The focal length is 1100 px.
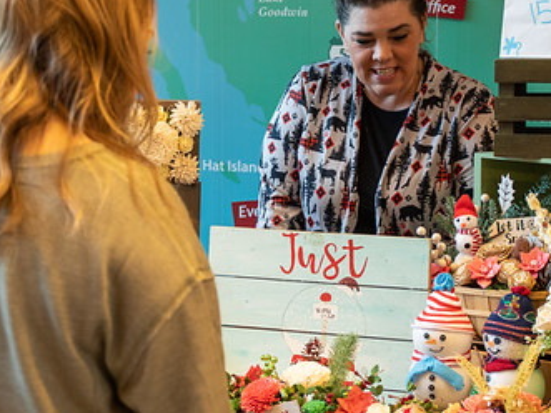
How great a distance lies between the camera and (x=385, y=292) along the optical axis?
2.01m

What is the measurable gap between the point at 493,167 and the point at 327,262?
554mm

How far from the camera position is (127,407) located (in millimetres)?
1177

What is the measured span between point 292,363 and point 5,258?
1011mm

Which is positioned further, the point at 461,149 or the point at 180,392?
the point at 461,149

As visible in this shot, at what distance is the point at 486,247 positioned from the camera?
203 cm

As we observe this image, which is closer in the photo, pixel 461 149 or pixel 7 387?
pixel 7 387

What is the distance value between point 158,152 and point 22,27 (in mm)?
1073

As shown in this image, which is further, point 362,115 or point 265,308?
point 362,115

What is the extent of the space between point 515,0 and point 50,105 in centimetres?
136

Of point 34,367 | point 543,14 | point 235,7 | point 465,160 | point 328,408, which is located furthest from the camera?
point 235,7

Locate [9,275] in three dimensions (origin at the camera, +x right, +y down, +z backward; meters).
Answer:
(-0.26, 0.07, -1.09)

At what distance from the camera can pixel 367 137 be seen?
2.81 m

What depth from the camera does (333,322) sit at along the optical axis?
2030 mm

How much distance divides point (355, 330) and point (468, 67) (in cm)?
199

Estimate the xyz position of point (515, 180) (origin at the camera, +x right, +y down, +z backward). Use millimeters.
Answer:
(523, -56, -2430)

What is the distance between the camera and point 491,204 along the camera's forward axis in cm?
220

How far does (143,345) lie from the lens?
3.62 feet

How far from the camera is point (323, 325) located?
2.04m

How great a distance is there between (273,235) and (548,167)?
0.74 metres

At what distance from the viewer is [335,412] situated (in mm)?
1861

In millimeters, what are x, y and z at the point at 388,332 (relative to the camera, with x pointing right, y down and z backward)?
(204, 227, -1999)

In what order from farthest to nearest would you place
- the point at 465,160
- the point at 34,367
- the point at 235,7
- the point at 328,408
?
the point at 235,7, the point at 465,160, the point at 328,408, the point at 34,367
